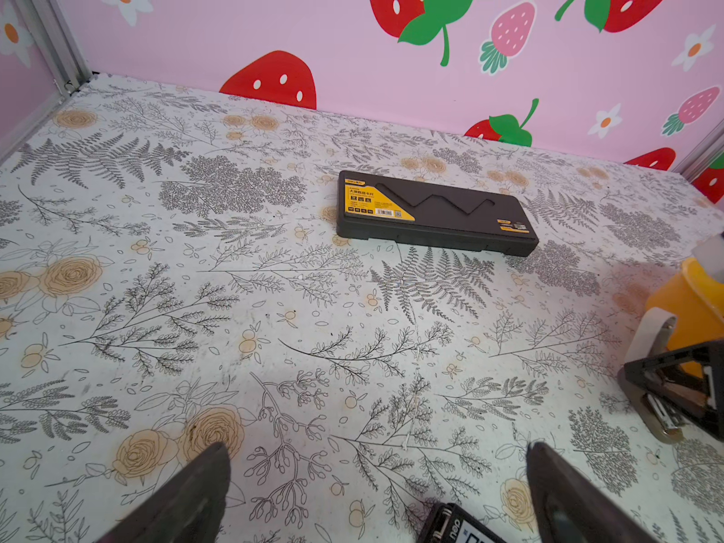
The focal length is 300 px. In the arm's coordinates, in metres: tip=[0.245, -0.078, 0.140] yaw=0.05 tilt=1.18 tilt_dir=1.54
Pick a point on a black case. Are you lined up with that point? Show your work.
Black case: at (460, 217)
Spot straight below the gripper: (336, 512)
Error right in the picture ~ 0.125 m
Error up in the picture ~ 0.273 m
Picture right, in the arm's axes = (cos(yaw), sin(yaw)) = (cos(0.05), sin(0.05)) = (0.999, 0.050)
Picture up, in the arm's axes = (-sin(yaw), cos(yaw)) = (-0.050, 0.999)
Move = error right * picture right + error up * picture up = 0.125 * (0.999, 0.050) + 0.273 * (-0.050, 0.999) = (0.111, 0.279) m
Target = tip + move = (0.245, -0.078) + (0.111, 0.279) = (0.356, 0.201) m
Length of the move = sqrt(0.111**2 + 0.279**2) = 0.300 m
Lined up (within 0.02 m)? 0.300 >= 0.02, so no
